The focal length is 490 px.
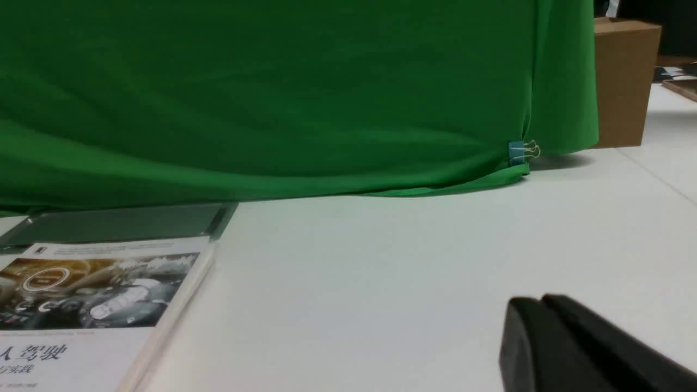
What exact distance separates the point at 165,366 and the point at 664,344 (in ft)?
1.204

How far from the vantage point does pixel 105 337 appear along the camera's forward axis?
0.380m

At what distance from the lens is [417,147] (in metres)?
0.633

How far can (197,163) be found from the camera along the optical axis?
2.193ft

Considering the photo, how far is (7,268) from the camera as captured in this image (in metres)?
0.482

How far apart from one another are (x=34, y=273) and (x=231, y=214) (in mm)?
223

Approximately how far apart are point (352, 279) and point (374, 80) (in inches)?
10.22

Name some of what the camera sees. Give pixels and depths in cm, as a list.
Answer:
- cardboard box (624,81): 67.0 cm

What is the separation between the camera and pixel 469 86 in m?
0.599

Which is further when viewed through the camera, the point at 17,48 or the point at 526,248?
the point at 17,48

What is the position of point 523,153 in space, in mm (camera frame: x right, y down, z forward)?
(210, -66, 633)

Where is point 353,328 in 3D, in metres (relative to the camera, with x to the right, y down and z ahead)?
(-0.005, 0.101, 0.402)

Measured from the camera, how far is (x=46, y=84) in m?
0.631

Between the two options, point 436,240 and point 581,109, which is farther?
point 581,109

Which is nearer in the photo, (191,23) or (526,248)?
(526,248)

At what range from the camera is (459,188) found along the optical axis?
630 millimetres

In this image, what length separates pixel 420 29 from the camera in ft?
1.863

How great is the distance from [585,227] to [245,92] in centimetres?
42.1
